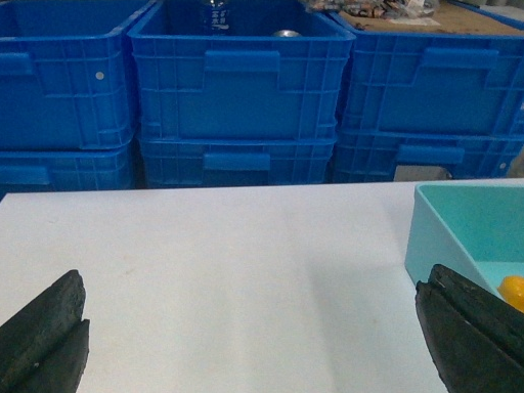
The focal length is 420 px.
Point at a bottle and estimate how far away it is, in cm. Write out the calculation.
Pixel: (214, 3)
Edge pixels: (202, 6), (227, 6)
Size in pixels = 227 - 202 = 25 px
Real size ≈ 5.3 cm
Distance = focal length * real size / size in pixels = 420 * 5.3 / 25 = 89.0 cm
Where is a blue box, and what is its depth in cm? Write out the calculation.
Pixel: (437, 84)
Edge pixels: (426, 132), (437, 33)
Size in pixels = sqrt((437 - 426)^2 + (132 - 33)^2) = 100 px
Real size ≈ 15.6 cm
Distance = focal length * real size / size in pixels = 420 * 15.6 / 100 = 65.5 cm
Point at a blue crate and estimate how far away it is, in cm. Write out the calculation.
Pixel: (248, 84)
Edge pixels: (137, 68), (343, 68)
Size in pixels = 343 - 137 = 206 px
Real size ≈ 29.3 cm
Distance = focal length * real size / size in pixels = 420 * 29.3 / 206 = 59.7 cm
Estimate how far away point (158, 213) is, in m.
0.563
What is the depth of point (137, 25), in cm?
62.6
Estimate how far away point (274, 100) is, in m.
0.611
